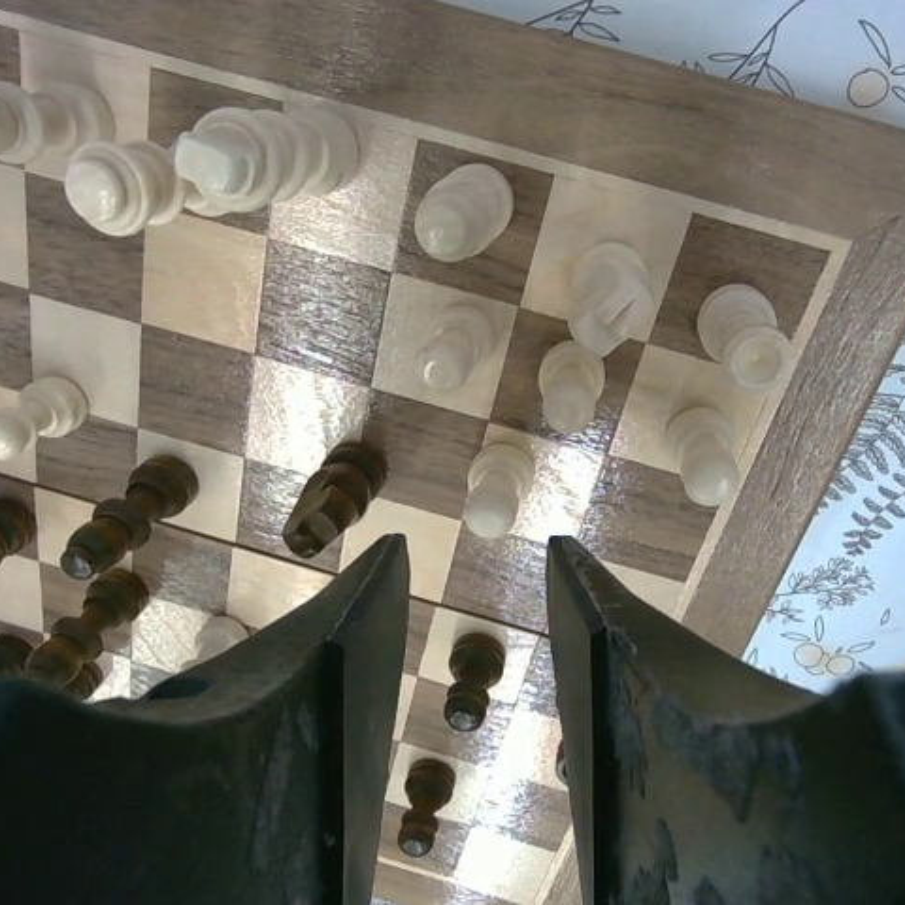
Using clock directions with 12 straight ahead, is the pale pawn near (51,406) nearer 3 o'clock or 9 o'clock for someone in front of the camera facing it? 3 o'clock
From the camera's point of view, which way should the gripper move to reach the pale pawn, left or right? left
